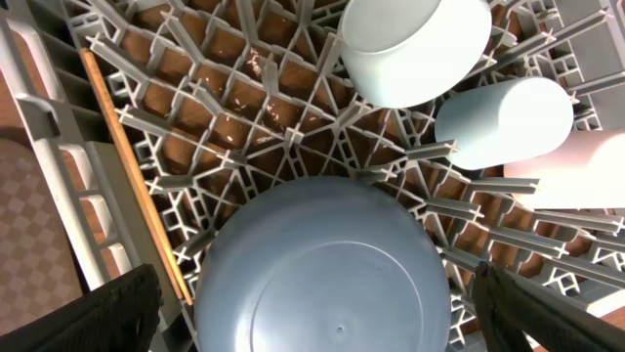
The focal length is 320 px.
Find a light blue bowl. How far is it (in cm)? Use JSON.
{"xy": [337, 279], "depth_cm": 20.6}
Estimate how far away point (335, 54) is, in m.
0.26
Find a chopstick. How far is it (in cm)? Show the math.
Location: (132, 176)
Edges: (85, 48), (184, 300)
Size in the image = sqrt((184 - 85)^2 + (300 - 48)^2) = 271 px
Real size ≈ 24.4 cm
Depth = focal length * real size / size in the image = 320 * 24.4 / 271 = 28.8 cm
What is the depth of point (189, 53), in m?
0.28
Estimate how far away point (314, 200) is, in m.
0.22
